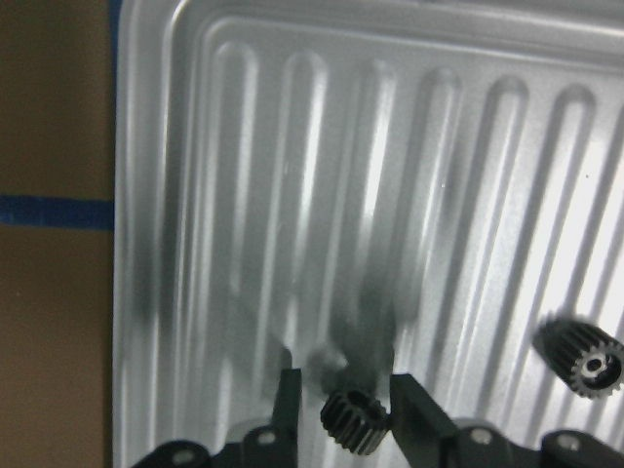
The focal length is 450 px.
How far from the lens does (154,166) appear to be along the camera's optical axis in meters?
0.138

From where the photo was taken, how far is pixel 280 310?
0.496ft

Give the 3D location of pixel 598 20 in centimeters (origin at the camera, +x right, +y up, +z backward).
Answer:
(8.1, 6.1, -12.8)

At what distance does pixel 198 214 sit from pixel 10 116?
0.064 metres

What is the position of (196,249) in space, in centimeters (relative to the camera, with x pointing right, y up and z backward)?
(-3.8, -0.5, -14.6)

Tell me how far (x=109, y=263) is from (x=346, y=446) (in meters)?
0.096

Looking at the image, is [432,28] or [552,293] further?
[552,293]

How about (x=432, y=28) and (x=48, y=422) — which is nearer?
(x=432, y=28)

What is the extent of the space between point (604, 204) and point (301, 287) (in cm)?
9.9

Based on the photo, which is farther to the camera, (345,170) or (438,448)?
(345,170)

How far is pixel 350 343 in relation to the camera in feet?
0.506

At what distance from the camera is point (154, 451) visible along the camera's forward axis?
107 mm

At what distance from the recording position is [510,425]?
162 millimetres

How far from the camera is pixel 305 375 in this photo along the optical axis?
15.7cm

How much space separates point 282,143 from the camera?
138mm

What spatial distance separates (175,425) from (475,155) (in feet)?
0.452

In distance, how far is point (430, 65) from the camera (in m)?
0.131
